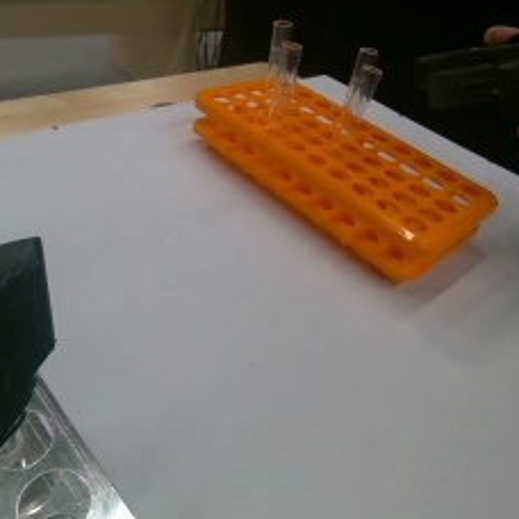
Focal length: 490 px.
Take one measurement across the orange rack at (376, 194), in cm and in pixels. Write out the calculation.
True span ≈ 24.5 cm
Edges: (197, 93), (457, 244)
Span in pixels = sqrt((457 - 197)^2 + (244 - 93)^2) = 301 px
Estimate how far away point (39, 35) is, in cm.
151.2
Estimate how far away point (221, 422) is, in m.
0.243
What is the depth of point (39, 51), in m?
2.172
